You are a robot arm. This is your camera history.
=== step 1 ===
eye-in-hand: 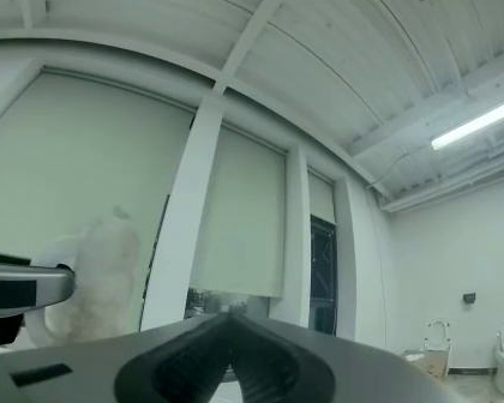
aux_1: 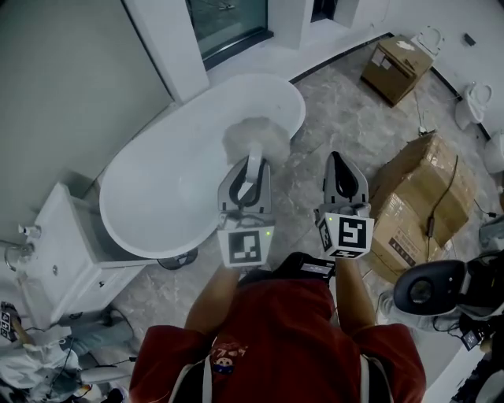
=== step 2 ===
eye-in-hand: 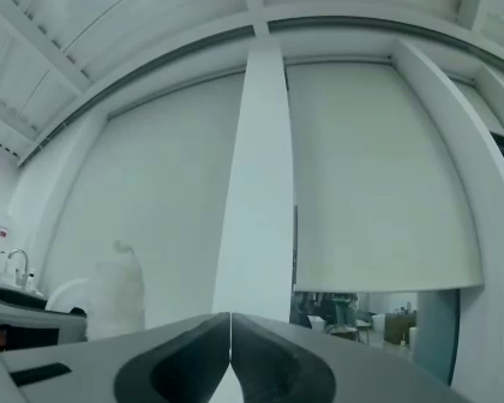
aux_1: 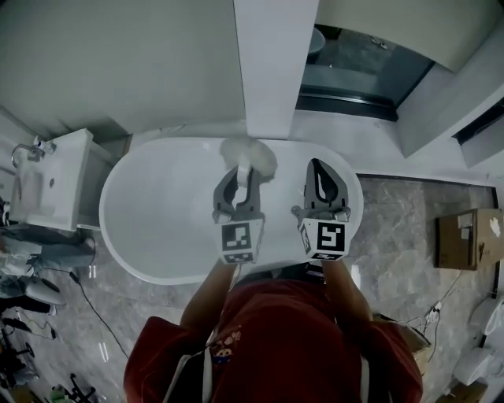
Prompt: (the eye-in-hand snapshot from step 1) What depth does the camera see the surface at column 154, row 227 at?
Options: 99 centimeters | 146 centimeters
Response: 99 centimeters

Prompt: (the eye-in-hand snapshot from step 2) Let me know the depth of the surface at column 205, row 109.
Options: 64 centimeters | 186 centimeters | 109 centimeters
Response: 109 centimeters

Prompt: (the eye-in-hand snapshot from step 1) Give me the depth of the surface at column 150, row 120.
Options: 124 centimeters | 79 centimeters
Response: 124 centimeters

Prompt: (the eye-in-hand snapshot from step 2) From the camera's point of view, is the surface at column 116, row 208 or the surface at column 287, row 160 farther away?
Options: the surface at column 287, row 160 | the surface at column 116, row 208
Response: the surface at column 116, row 208

